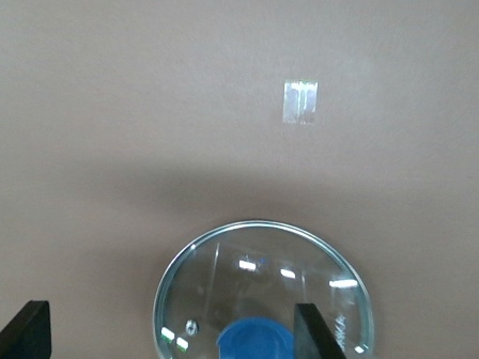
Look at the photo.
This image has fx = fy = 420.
1. How far should I advance the hand so its fingertips are level with the lid located at (231, 289)?
16 cm
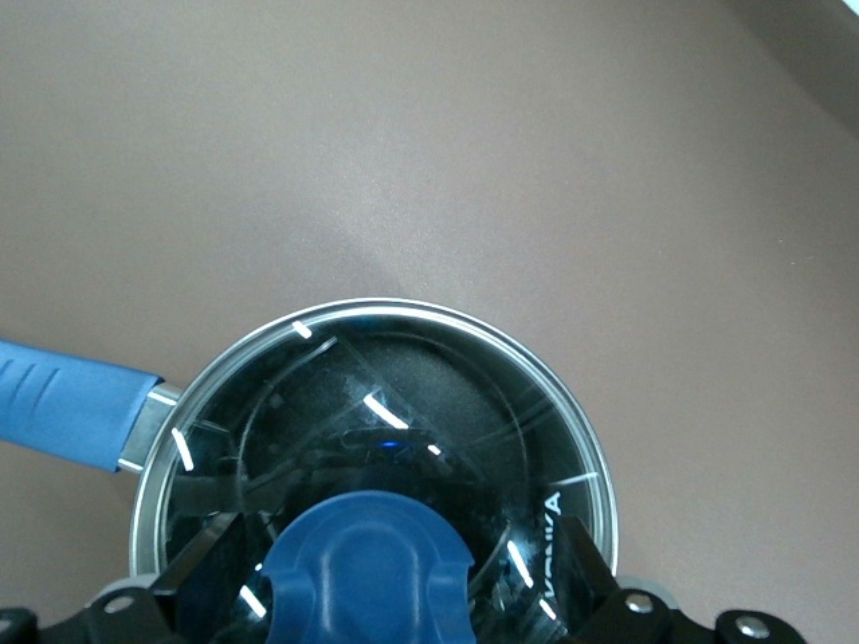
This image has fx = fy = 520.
2. How far should I advance the hand so its fingertips are level with the long blue handle located at (70, 408)?
2 cm
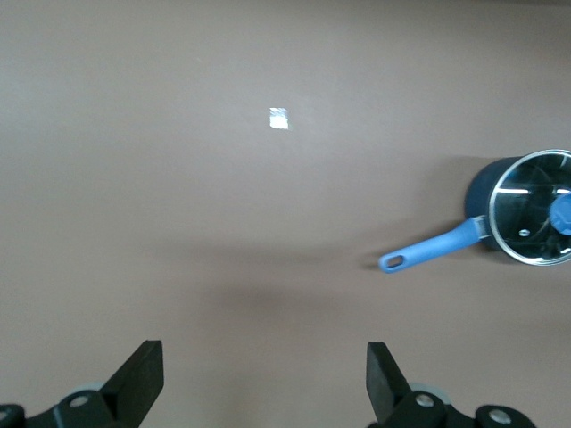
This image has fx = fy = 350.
3. How far should I advance the hand so its fingertips are level with the long blue handle located at (467, 234)?
34 cm
